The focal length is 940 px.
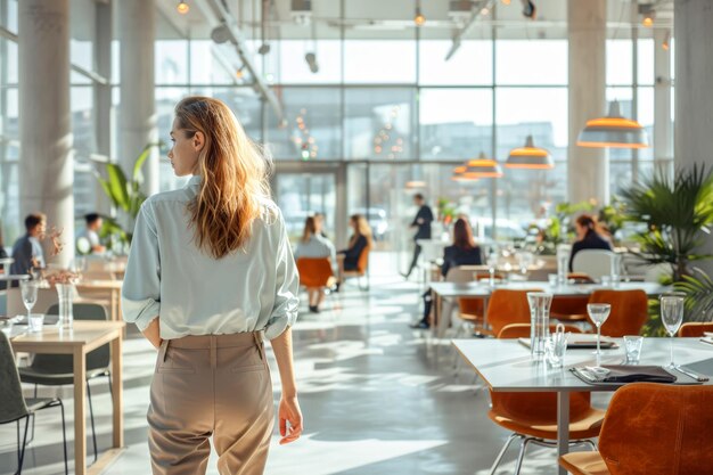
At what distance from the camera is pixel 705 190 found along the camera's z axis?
21.2 ft

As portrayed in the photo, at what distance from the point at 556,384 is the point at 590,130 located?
18.0 feet

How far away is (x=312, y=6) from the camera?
17.8 m

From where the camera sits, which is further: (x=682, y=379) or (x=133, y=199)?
(x=133, y=199)

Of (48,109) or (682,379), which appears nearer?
(682,379)

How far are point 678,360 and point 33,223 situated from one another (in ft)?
21.0

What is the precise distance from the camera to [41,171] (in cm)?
960

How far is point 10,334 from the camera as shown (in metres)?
4.45

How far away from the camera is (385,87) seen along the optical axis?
1817cm

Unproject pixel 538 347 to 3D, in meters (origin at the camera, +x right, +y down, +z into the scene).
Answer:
(0.70, 0.43, 3.63)

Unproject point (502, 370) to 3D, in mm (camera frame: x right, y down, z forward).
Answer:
(506, 461, 3258)

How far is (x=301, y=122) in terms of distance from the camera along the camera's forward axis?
59.7 feet

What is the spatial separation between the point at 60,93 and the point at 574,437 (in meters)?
7.50

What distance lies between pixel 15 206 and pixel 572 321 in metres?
6.62

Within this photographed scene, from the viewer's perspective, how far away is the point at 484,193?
18.3 m

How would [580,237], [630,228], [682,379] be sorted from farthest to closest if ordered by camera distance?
1. [630,228]
2. [580,237]
3. [682,379]

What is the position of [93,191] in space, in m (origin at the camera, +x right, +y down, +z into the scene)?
(-4.33, -0.75, 15.54)

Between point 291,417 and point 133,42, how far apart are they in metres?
12.0

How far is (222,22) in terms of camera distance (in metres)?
10.7

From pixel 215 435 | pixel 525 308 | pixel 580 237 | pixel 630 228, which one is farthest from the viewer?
pixel 630 228

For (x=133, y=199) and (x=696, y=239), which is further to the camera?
(x=133, y=199)

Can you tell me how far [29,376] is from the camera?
5.00 m

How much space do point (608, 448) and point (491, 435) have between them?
2826mm
